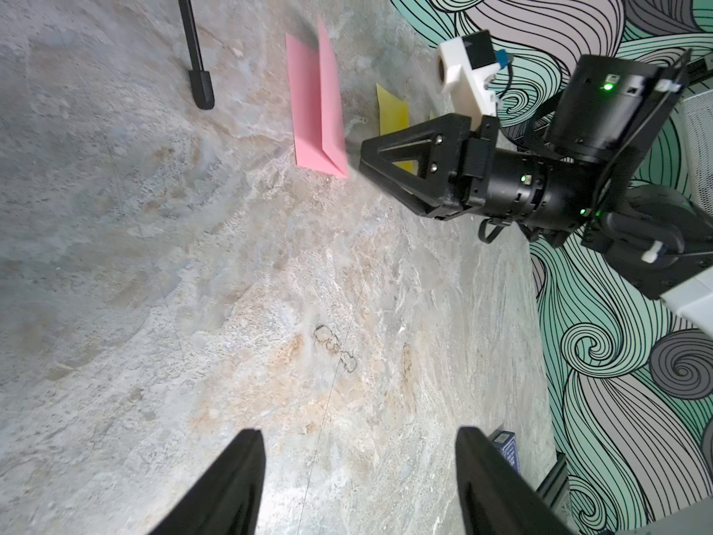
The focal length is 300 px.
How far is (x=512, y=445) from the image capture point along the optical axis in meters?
0.449

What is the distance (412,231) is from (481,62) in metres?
0.175

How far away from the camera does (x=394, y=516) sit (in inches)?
11.18

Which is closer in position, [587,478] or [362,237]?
[362,237]

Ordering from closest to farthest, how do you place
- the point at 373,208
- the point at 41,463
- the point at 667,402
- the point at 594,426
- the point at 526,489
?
the point at 526,489 < the point at 41,463 < the point at 373,208 < the point at 667,402 < the point at 594,426

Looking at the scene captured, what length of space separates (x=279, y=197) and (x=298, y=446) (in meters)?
0.185

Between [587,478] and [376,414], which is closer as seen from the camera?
[376,414]

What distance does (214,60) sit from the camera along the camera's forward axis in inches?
9.11

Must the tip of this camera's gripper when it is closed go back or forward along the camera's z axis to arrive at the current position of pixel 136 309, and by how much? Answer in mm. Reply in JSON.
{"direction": "forward", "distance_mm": 78}

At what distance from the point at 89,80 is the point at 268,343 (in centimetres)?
18.3

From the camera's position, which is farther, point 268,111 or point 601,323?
point 601,323

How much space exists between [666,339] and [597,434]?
0.241 m

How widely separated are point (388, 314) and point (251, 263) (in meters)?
0.158

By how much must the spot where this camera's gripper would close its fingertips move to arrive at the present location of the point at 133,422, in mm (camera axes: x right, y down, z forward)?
(-123, 27, 69)

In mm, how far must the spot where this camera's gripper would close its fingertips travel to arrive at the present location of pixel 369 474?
216

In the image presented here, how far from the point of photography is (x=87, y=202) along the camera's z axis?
0.165 m

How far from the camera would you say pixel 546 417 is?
64.5cm

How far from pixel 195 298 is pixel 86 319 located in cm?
5.3

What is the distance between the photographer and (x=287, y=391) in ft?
0.747

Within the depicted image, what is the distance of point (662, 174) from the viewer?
24.69 inches

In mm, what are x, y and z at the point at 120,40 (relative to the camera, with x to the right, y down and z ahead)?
(-146, -132, 189)

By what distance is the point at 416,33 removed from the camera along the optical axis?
1.571 ft

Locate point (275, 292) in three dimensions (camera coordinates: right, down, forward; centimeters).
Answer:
(-6.3, 1.9, 23.4)

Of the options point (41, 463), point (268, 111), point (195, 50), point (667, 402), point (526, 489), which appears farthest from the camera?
point (667, 402)

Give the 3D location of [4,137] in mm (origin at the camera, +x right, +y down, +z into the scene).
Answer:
(-171, -59, 148)

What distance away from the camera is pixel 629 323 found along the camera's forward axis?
64.3cm

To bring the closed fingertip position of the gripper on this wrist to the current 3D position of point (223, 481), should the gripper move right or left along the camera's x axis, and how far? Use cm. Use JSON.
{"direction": "left", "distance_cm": 3.2}
